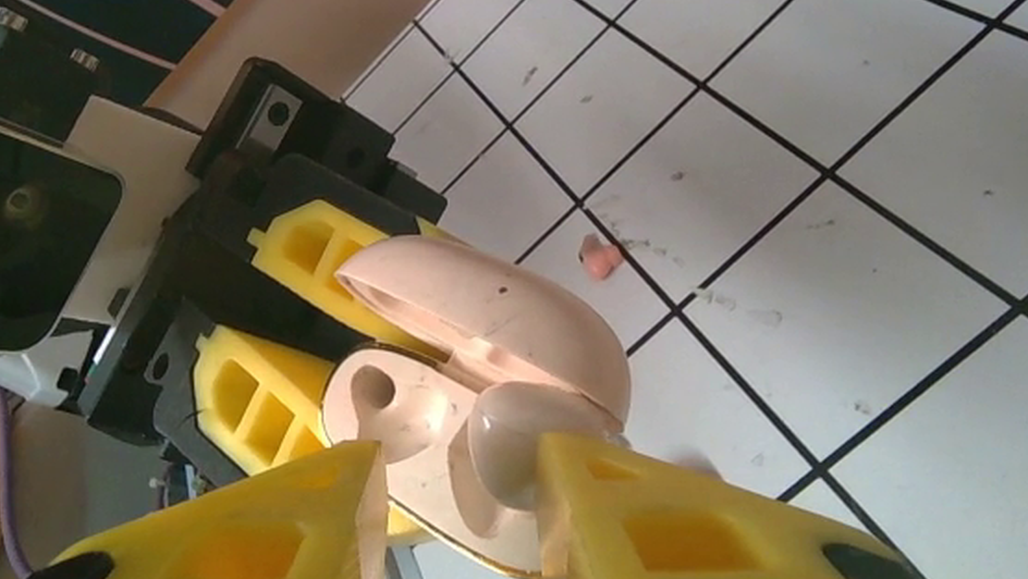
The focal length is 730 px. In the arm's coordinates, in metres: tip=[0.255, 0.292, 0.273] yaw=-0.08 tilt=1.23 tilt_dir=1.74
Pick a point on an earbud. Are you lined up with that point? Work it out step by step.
Earbud: at (514, 413)
Going straight down, the gripper lands at: (462, 474)
Offset right in the image ≈ 0.011 m
Offset up in the image ≈ 0.004 m
Image right, in the arm's axes = (cos(yaw), sin(yaw)) = (cos(-0.08), sin(-0.08)) = (0.997, -0.080)
Image up, in the arm's axes = (-sin(yaw), cos(yaw)) = (0.080, 0.997)
Move = offset right × image right + offset up × image up = 0.011 × (0.997, -0.080) + 0.004 × (0.080, 0.997) = (0.011, 0.003) m
New position = tip + move = (0.255, 0.292) + (0.011, 0.003) = (0.266, 0.295) m
Distance to move = √(0.011² + 0.003²) = 0.011 m
Lined up (within 0.02 m)? 0.011 < 0.02, so yes
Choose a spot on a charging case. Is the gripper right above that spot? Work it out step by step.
Charging case: at (511, 333)
Going straight down, the gripper lands at: (462, 474)
Offset right in the image ≈ 0.010 m
Offset up in the image ≈ 0.017 m
Image right, in the arm's axes = (cos(yaw), sin(yaw)) = (cos(-0.08), sin(-0.08)) = (0.997, -0.080)
Image up, in the arm's axes = (-sin(yaw), cos(yaw)) = (0.080, 0.997)
Move = offset right × image right + offset up × image up = 0.010 × (0.997, -0.080) + 0.017 × (0.080, 0.997) = (0.011, 0.016) m
New position = tip + move = (0.255, 0.292) + (0.011, 0.016) = (0.266, 0.308) m
Distance to move = √(0.011² + 0.016²) = 0.019 m
Lined up (within 0.02 m)? 0.019 < 0.02, so yes
